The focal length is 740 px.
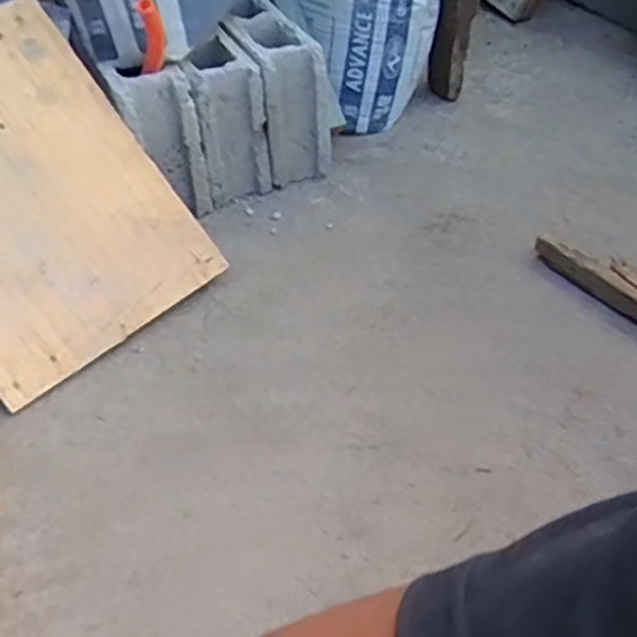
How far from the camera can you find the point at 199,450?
78.2 centimetres

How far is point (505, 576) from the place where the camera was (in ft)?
0.726

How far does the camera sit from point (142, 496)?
2.442 feet

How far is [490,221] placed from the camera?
42.24 inches

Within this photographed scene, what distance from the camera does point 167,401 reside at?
83.1cm

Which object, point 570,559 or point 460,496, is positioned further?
point 460,496

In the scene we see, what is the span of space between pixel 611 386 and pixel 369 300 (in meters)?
0.310

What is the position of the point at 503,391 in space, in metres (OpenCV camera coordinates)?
(0.211, 0.083, 0.829)

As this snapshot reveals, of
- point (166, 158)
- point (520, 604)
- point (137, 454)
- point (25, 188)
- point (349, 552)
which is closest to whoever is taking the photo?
point (520, 604)

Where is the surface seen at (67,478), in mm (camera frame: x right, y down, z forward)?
(-250, 159, 762)

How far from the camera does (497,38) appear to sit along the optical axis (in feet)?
5.010

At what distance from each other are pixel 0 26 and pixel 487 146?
0.727m

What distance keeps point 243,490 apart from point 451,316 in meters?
0.348

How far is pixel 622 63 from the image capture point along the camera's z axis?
1415 millimetres

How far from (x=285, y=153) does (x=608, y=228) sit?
48.9 cm

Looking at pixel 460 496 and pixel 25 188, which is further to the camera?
pixel 25 188

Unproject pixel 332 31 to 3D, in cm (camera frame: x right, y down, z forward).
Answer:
(2.3, -45.3, 114.7)

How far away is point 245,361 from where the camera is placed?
2.845 ft

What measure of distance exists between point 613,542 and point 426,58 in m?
1.146

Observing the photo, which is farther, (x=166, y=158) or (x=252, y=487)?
(x=166, y=158)

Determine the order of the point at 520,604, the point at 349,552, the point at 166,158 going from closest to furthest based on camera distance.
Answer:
the point at 520,604
the point at 349,552
the point at 166,158

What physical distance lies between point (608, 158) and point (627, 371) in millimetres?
490

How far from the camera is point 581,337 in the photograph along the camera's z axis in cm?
89.4
